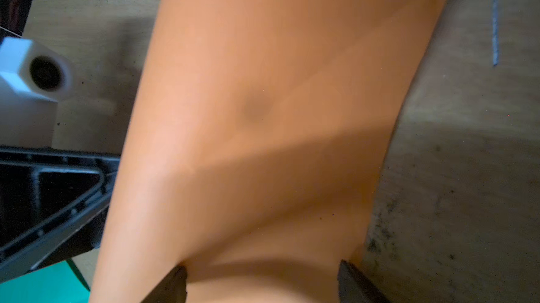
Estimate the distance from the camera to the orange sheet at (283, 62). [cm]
8.2 cm.
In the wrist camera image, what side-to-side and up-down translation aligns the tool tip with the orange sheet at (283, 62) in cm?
0.9 cm to the right; 8.4 cm up.
